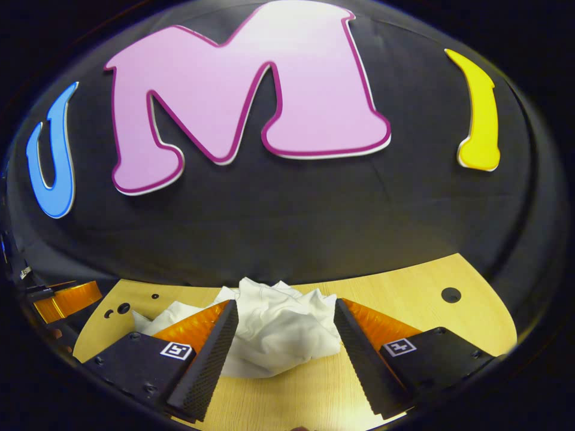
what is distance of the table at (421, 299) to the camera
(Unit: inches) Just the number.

12.3

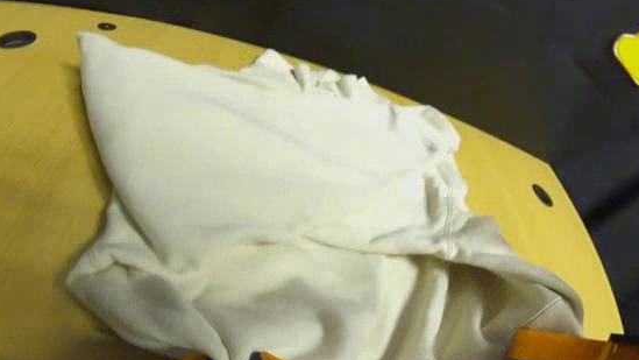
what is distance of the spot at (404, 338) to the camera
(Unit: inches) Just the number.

7.6

